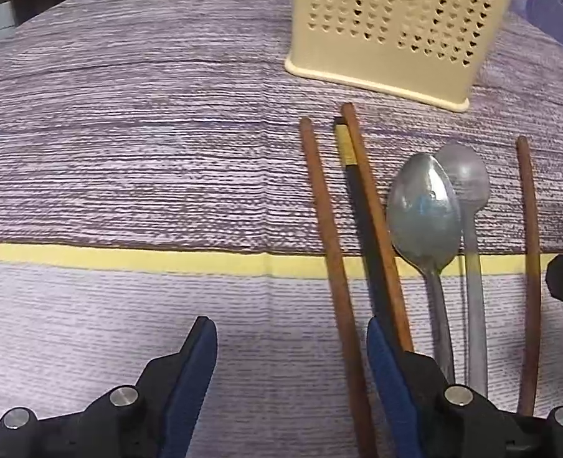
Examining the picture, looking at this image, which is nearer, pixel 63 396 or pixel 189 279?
pixel 63 396

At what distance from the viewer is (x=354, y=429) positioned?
115 millimetres

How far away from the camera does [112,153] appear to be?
18.8cm

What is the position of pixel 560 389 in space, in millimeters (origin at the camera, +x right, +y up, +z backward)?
(119, -70, -121)

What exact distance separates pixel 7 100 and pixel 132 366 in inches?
9.21

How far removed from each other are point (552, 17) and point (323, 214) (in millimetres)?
952

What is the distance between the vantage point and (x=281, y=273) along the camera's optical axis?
0.498ft

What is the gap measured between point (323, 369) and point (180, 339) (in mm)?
53

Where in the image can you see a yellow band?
[42,252]

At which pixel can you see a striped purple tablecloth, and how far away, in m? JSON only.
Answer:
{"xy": [92, 156], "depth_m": 0.187}

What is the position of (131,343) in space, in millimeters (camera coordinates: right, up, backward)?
(-55, -42, -129)

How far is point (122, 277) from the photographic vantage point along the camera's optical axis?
0.145 m

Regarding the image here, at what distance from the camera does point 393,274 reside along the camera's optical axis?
14.9 cm

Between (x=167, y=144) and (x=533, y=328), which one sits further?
(x=167, y=144)

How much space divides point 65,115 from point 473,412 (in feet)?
0.833

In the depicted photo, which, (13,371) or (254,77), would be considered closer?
(13,371)

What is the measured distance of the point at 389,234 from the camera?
0.162m

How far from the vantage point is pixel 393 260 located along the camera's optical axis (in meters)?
0.154

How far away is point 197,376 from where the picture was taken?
9.6 cm
